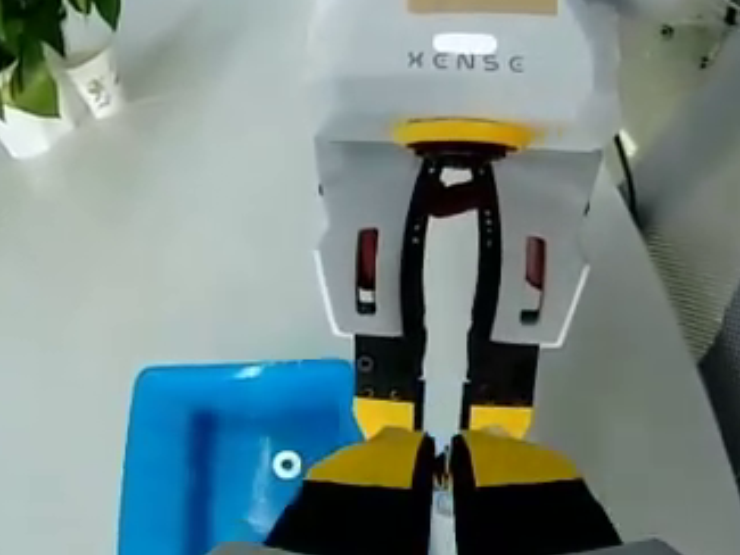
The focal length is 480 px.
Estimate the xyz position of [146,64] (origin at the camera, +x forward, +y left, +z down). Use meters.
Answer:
(0.575, 0.324, -0.283)

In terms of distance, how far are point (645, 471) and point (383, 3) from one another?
0.252 metres

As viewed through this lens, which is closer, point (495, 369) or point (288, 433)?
point (495, 369)

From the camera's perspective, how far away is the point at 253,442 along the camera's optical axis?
10.12 inches

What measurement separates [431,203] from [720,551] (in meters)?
0.238

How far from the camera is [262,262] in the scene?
33.7 centimetres

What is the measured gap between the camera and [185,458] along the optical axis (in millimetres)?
250

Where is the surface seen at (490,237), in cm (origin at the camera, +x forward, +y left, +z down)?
(14.1, -3.6, -1.2)

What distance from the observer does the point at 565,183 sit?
12.8cm

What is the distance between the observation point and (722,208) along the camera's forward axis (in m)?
0.259

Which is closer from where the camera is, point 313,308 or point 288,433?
point 288,433

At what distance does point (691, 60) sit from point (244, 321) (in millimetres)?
2151

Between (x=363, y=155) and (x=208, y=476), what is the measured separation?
207 mm

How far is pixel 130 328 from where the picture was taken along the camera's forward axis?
1.046ft

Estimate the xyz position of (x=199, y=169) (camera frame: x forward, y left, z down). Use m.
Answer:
(0.411, 0.158, -0.093)

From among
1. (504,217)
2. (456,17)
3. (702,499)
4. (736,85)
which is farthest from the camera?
(736,85)

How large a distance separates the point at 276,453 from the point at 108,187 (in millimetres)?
320

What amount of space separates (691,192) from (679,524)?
0.224 m

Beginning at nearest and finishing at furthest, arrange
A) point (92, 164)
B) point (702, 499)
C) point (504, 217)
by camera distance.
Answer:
point (504, 217), point (702, 499), point (92, 164)

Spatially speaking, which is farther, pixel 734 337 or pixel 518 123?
pixel 734 337

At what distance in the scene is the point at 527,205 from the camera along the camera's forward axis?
13.3 centimetres

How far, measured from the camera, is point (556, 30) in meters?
0.066

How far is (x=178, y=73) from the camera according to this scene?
535 mm
